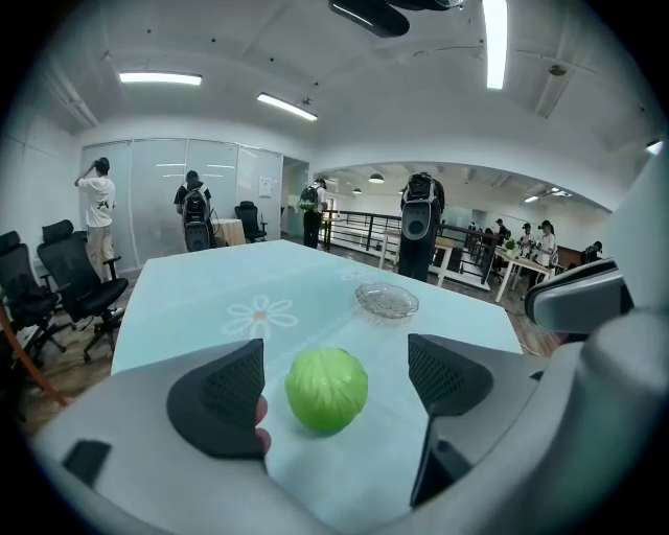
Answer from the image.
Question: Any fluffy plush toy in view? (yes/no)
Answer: No

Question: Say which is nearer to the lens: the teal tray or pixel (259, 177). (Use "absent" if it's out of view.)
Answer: absent

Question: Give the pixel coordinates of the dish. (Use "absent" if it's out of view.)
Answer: (387, 301)

